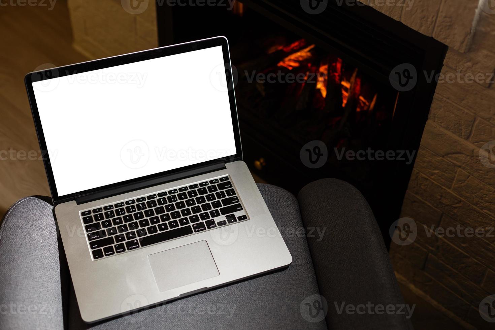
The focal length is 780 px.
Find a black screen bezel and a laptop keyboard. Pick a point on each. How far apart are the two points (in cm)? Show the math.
Black screen bezel: pixel (121, 62), depth ≈ 132.3 cm
Laptop keyboard: pixel (162, 216), depth ≈ 136.3 cm
Gap across the image ≈ 27.3 cm
Depth gap = 136.3 - 132.3 = 4.0 cm
Total distance = √(gap across the image² + depth gap²) = √(27.3² + 4.0²) = 27.6 cm
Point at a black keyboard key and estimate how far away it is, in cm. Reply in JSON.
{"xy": [166, 236], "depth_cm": 134.1}
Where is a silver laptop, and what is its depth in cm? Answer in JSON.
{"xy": [152, 177], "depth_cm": 139.8}
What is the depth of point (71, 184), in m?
1.355
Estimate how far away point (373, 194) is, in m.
1.694
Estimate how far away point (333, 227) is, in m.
1.359
